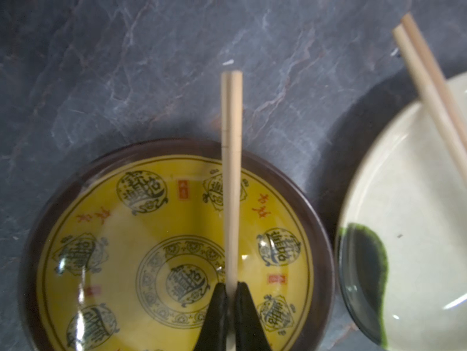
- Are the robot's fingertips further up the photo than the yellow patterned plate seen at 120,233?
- No.
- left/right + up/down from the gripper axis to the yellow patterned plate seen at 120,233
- Left by 55 mm and up by 20 mm.
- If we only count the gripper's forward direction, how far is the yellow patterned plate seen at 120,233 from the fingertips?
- Around 15 mm.
